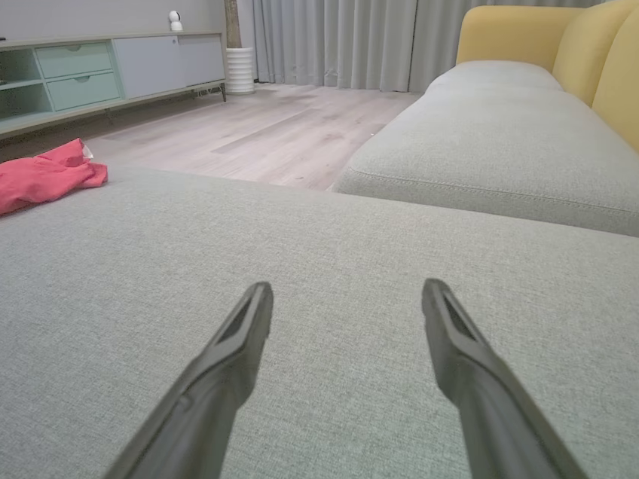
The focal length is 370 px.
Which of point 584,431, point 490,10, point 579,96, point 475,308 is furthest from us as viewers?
point 490,10

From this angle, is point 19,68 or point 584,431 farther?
point 19,68

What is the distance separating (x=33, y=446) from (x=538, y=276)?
1.093ft

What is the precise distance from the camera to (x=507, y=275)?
0.903ft

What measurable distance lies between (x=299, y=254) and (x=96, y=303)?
151 millimetres

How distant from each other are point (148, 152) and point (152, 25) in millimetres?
1440

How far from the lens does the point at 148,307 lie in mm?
260

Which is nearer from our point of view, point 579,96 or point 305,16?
point 579,96

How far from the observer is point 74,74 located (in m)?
2.02

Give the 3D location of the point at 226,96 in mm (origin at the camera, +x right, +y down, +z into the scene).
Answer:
(-805, -1239, 3358)

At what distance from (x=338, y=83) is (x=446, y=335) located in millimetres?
4143

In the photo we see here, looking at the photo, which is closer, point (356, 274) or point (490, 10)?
point (356, 274)

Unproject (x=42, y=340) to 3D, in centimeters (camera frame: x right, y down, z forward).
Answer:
(-17.7, 6.5, 24.1)

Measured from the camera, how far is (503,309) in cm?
24.0

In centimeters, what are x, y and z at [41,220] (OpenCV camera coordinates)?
(-28.9, -2.0, 40.0)

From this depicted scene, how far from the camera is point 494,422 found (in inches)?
2.44

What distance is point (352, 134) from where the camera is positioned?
2216mm

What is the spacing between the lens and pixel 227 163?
1768 millimetres

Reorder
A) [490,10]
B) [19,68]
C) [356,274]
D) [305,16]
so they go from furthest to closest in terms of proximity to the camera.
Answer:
1. [305,16]
2. [490,10]
3. [19,68]
4. [356,274]

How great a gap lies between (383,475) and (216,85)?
3.38 meters

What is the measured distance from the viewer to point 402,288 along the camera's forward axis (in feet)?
0.86

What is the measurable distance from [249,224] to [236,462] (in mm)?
233

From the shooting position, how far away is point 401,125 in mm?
842
